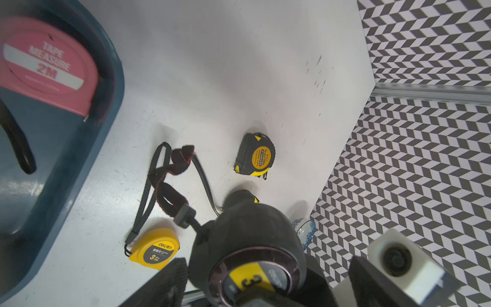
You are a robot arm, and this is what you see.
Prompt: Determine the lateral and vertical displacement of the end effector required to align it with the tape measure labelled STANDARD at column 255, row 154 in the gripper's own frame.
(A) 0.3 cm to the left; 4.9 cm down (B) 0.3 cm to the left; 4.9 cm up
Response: A

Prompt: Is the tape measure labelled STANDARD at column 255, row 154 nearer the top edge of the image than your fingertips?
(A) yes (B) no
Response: A

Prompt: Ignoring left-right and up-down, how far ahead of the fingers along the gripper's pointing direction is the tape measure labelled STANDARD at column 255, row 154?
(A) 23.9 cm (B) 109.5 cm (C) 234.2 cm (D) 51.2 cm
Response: A

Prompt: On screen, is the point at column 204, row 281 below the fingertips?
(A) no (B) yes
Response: B

